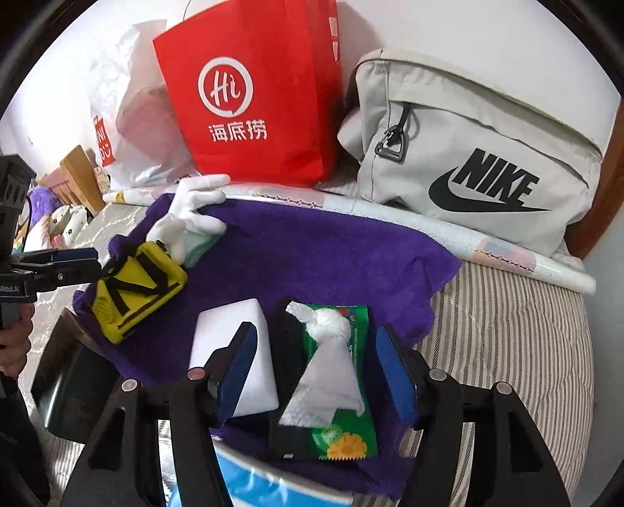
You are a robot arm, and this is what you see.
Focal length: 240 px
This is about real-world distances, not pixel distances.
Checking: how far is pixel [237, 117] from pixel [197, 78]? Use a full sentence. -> The straight-line distance between pixel [237, 117] and pixel [197, 78] is 84 mm.
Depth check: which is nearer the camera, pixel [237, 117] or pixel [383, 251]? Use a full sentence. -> When pixel [237, 117] and pixel [383, 251] are compared by distance to the camera, the closer is pixel [383, 251].
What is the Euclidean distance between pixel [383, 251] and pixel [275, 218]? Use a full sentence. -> The actual distance between pixel [383, 251] and pixel [275, 218] is close to 115 mm.
